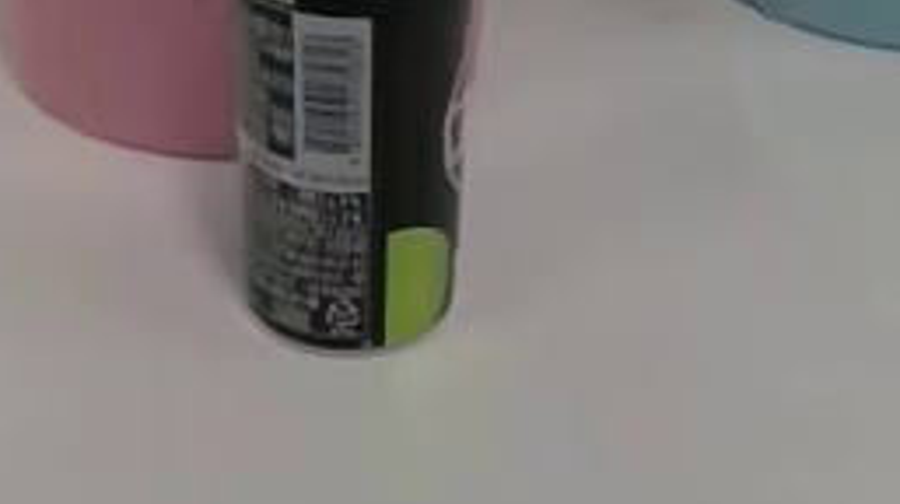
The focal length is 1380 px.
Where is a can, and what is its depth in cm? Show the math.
Location: (351, 5)
Edges: (243, 103), (460, 103)
Size in pixels = 460 - 243 = 217 px
True size ≈ 4.7 cm
Depth = focal length * true size / size in pixels = 1380 * 4.7 / 217 = 29.9 cm
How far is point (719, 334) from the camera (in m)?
0.34
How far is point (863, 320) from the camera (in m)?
0.34
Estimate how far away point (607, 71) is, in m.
0.46
